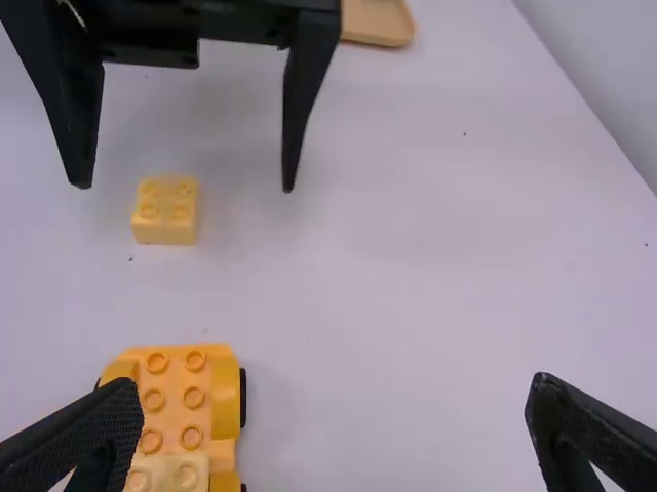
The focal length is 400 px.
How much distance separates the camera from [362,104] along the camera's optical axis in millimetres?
346

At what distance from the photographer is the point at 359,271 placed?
25.0 centimetres

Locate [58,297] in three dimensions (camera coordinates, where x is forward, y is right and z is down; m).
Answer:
(0.202, -0.138, 0.024)

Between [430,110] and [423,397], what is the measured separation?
25.7 centimetres

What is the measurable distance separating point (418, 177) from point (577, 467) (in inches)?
9.87

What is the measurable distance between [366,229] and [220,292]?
0.105 meters

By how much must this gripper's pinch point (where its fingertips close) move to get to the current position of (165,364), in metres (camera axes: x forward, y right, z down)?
(0.076, -0.071, 0.014)

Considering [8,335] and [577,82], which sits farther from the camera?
[577,82]

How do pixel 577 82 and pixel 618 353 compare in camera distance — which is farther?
pixel 577 82

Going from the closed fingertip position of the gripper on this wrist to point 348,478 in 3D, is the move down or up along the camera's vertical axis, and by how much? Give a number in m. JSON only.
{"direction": "down", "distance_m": 0.071}

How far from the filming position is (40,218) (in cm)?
22.4

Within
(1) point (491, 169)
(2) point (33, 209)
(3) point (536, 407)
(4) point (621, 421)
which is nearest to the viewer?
(4) point (621, 421)

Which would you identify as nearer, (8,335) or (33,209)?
(8,335)

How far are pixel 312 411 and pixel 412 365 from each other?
62 millimetres

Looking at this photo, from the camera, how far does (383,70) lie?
0.384 metres

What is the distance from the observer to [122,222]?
23.4 cm

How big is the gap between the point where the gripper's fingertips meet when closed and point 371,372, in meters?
0.127

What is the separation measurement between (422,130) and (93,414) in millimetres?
324

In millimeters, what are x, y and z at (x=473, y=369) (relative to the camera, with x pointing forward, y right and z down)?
(230, 83, 68)

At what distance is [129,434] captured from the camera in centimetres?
9.1

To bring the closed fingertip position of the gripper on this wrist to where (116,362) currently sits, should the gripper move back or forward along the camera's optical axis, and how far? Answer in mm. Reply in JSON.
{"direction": "forward", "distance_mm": 73}

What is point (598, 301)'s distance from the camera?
280mm

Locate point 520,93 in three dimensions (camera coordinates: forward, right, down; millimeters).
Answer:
(418, 200, -165)

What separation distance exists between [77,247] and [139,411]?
0.160 m

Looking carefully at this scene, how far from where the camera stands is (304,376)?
0.679 ft

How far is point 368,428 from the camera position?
7.86 inches

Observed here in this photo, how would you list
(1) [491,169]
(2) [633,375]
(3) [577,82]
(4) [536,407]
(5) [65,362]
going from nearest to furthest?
(4) [536,407], (5) [65,362], (2) [633,375], (1) [491,169], (3) [577,82]
